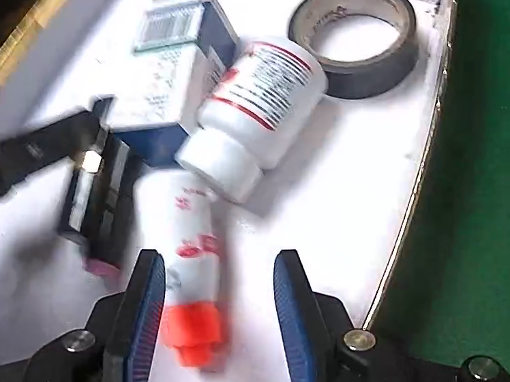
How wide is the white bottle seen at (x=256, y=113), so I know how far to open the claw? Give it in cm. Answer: ~3.3 cm
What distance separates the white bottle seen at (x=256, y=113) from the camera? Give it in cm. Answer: ~14.1 cm
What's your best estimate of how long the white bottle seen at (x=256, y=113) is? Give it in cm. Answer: ~5.8 cm
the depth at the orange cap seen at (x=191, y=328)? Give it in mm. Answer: ~129 mm
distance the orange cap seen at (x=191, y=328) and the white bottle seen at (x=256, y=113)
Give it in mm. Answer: ~74 mm
